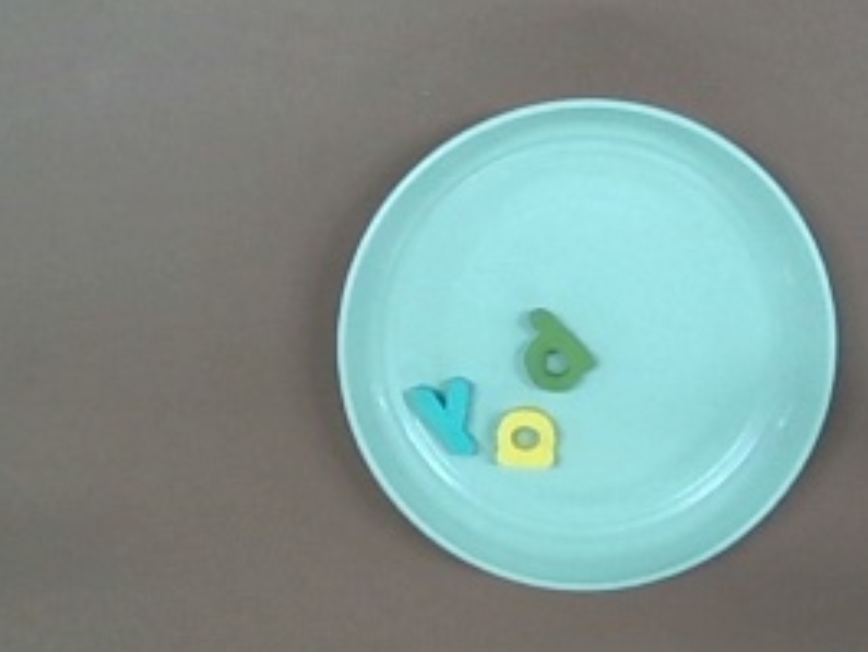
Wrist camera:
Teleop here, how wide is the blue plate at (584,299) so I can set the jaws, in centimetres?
19.7

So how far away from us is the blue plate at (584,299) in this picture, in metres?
0.522

